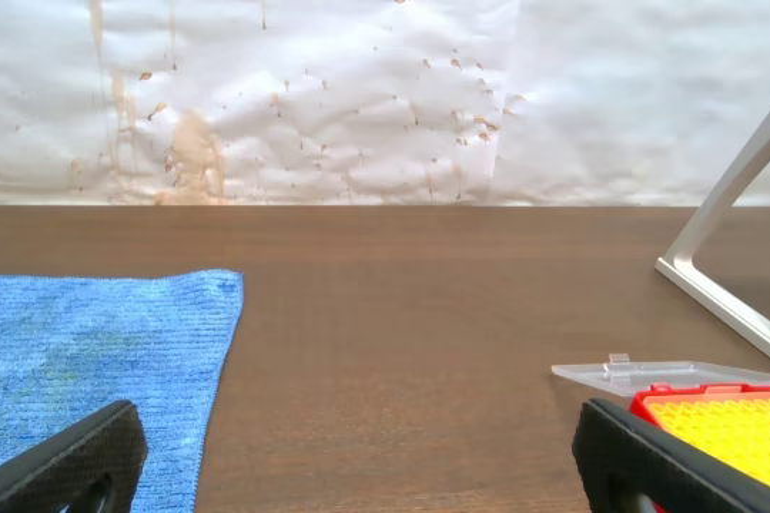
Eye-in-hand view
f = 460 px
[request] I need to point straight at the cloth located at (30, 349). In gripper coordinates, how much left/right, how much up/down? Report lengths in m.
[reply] It's 0.258 metres left and 0.147 metres down.
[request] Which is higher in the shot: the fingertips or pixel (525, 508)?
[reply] The fingertips are higher in the shot.
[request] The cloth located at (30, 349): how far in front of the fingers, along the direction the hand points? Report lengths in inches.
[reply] That'd be 7.8 inches.
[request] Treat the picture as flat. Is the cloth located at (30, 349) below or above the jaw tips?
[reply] In the picture, the cloth located at (30, 349) is above the jaw tips.
